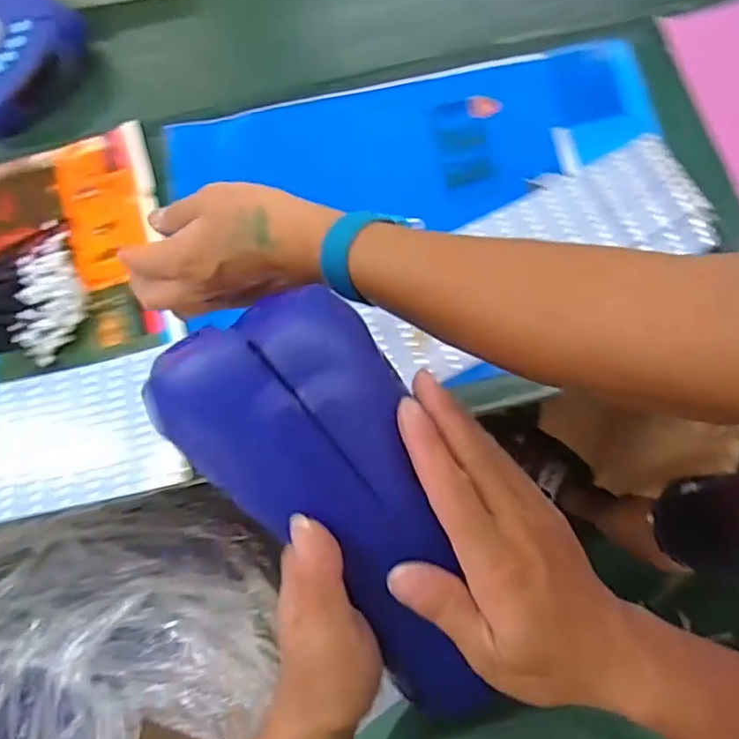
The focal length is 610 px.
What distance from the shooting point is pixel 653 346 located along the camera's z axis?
0.831 ft

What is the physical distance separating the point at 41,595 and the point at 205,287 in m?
0.700

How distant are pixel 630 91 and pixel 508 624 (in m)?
0.571

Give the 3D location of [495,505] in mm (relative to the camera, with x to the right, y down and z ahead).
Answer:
(59, 61, 277)

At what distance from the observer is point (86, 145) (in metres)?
0.662

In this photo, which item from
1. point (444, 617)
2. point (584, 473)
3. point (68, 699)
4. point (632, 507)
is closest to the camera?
point (444, 617)

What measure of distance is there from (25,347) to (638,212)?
0.610 metres

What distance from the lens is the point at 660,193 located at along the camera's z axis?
574mm

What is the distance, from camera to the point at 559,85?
62.8 centimetres

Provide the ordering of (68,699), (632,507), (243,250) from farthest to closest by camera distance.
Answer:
(632,507) > (68,699) > (243,250)

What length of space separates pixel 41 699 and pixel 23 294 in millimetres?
557

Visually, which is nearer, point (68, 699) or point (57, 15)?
point (57, 15)

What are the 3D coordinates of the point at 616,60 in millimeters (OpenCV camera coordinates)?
(264, -328, 604)

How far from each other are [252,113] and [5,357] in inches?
13.97

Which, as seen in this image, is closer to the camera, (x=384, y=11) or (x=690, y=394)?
(x=690, y=394)

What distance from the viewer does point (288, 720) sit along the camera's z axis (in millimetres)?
287

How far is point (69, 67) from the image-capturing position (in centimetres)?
66.6

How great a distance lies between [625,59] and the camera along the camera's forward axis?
60.3 cm

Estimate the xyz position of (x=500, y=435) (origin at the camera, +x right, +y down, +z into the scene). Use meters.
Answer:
(0.272, 0.131, 1.228)

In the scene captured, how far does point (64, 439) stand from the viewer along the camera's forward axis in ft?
2.057

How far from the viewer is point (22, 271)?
59.5 centimetres

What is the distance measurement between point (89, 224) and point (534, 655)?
23.36 inches

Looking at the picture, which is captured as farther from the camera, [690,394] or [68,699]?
[68,699]
